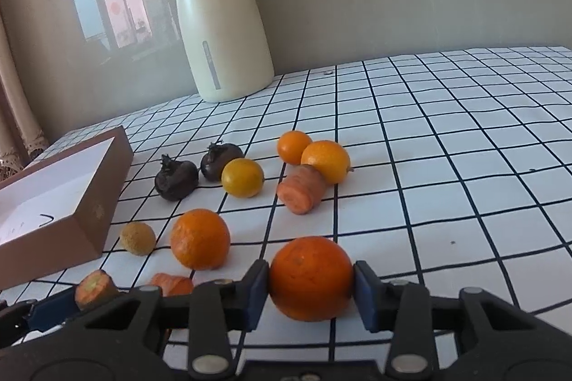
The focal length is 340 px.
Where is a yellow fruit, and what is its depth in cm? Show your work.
Position in the image: (242, 177)
Endpoints: (221, 178), (263, 178)
Apparent size = 263 - 221 = 42 px
Actual size ≈ 3.3 cm
Depth = focal length * actual size / apparent size = 340 * 3.3 / 42 = 26.7 cm
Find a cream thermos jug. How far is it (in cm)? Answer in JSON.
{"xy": [219, 20], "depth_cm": 43.7}
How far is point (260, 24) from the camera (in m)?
0.48
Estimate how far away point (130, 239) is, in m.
0.22
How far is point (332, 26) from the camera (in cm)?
53.8
